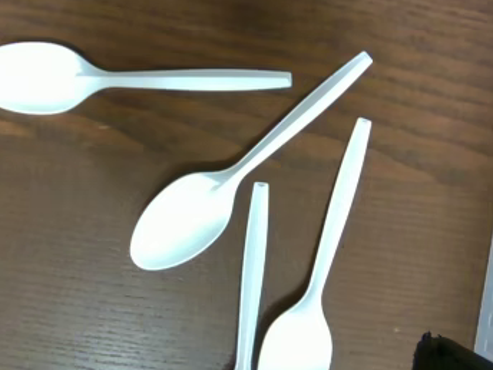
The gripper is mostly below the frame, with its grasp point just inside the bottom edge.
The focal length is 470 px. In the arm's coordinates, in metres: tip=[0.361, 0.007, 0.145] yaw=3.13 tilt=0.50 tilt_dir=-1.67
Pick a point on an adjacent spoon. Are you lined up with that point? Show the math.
Adjacent spoon: pixel (295, 354)
Where the gripper would land: (176, 273)
Error right in the image ≈ 0.063 m
Error up in the image ≈ -0.042 m
Image right, in the arm's axes = (cos(yaw), sin(yaw)) = (cos(3.13), sin(3.13)) = (-1.000, 0.012)
Image up, in the arm's axes = (-sin(yaw), cos(yaw)) = (-0.012, -1.000)
Move = error right × image right + error up × image up = 0.063 × (-1.000, 0.012) + (-0.042) × (-0.012, -1.000) = (-0.062, 0.043) m
Target = tip + move = (0.361, 0.007) + (-0.062, 0.043) = (0.299, 0.050) m
Length of the move = √((-0.062)² + 0.043²) = 0.075 m
Lined up (within 0.02 m)? 0.075 ≥ 0.02, so no
